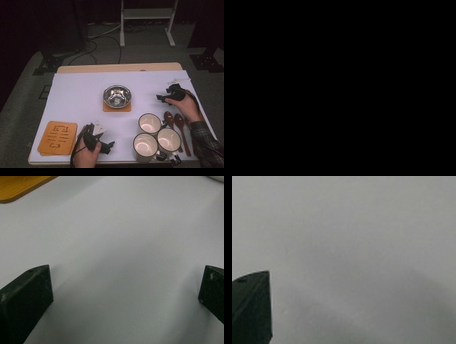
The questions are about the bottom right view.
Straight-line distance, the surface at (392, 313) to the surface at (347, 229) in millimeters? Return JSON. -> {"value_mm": 52}
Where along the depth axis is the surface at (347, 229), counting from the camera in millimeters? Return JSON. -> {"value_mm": 165}
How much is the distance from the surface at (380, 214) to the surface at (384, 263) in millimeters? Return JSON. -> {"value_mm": 32}
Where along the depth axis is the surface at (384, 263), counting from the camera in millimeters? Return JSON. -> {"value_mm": 154}
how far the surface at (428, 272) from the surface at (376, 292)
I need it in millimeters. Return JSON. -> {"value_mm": 28}
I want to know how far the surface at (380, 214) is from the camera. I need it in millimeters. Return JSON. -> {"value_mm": 170}
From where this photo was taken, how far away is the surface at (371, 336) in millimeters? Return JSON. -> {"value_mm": 134}
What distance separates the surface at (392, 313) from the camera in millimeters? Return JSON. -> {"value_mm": 139}
